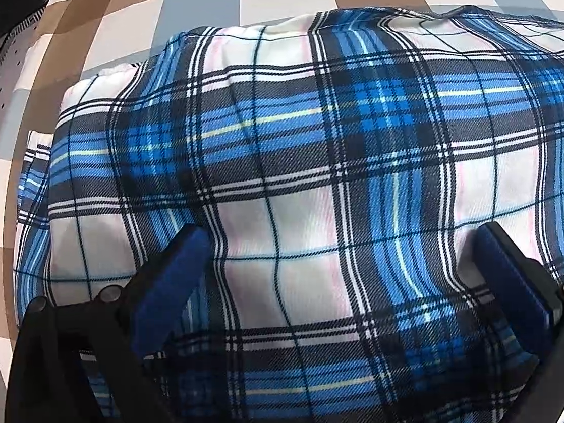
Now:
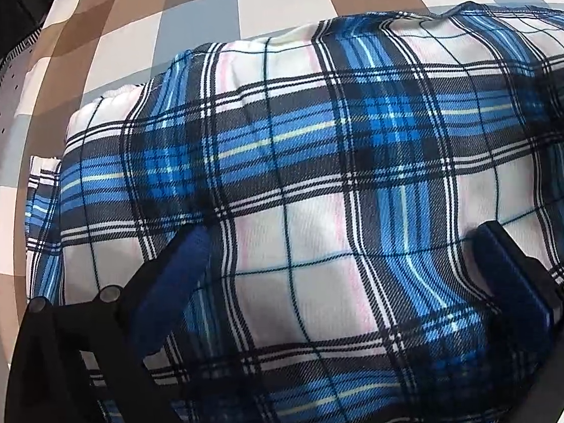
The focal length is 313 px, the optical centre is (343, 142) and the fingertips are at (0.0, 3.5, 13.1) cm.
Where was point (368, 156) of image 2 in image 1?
[359, 142]
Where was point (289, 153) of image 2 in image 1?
[272, 136]
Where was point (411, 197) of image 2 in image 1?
[404, 183]
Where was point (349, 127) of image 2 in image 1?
[337, 113]
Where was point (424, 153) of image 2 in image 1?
[418, 143]
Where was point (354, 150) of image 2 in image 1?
[344, 138]
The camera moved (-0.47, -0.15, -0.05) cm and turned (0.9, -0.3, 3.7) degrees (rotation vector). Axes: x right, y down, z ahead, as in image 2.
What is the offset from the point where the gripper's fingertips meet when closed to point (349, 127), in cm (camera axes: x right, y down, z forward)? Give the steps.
Match in image 1: (337, 113)
Lens distortion: small
With the camera's turn undone = (337, 113) rotated by (-0.9, 0.3, -3.7) degrees = (337, 118)
Disparity in x = 337 - 349 = -12 px
Pixels from centre = 337 - 343 = -6 px
Depth = (focal length · move right - pixels from centre · move ahead) / disparity = (313 · (-0.47) - (-6) · (-0.05)) / (-12) = (-147.11 - 0.3) / (-12) = -147.41 / (-12) = 12.3 cm
Right of the camera = (x - centre x) · depth / focal length = (349 - 343) · 12.3 / 313 = 0.2 cm
Down from the camera = (y - centre y) · depth / focal length = (127 - 142) · 12.3 / 313 = -0.6 cm
From the fingertips = (right, down, depth) - fingertips = (0.2, -0.6, 12.3) - (0.0, 3.5, 13.1) = (0.2, -4.1, -0.8) cm
Between the fingers? no
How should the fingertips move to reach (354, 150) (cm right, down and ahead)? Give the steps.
Match in image 1: (344, 138)
Lens distortion: small
With the camera's turn undone = (344, 138) rotated by (-0.9, 0.3, -3.7) degrees = (346, 143)
Disparity in x = 346 - 354 = -8 px, too small to triangulate
Estimated depth ≈ 11.5 cm
Right of the camera = (x - centre x) · depth / focal length = (354 - 343) · 11.5 / 313 = 0.4 cm
Down from the camera = (y - centre y) · depth / focal length = (150 - 142) · 11.5 / 313 = 0.3 cm
From the fingertips = (right, down, depth) - fingertips = (0.4, 0.3, 11.5) - (0.0, 3.5, 13.1) = (0.4, -3.2, -1.6) cm
Between the fingers? no
